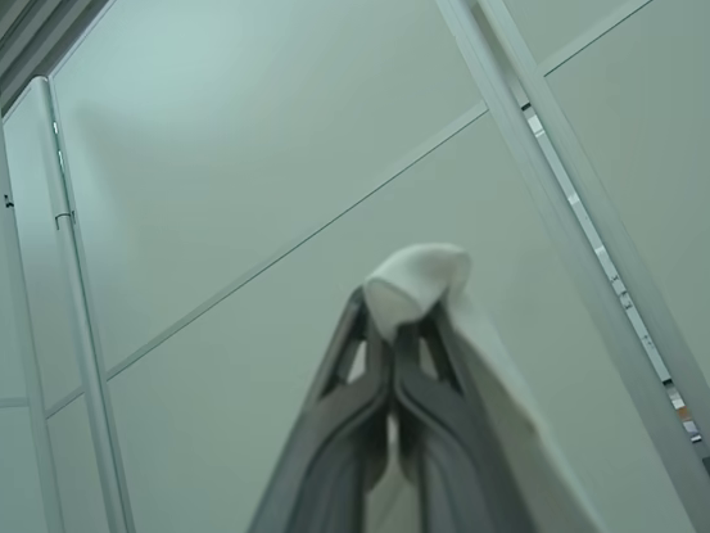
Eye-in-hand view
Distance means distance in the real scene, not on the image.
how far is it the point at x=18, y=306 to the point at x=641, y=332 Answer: 100.1 centimeters
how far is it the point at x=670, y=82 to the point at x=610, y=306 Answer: 21.4 centimeters
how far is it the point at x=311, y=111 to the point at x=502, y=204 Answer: 30.6 centimeters
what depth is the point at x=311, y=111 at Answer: 84.0 centimeters
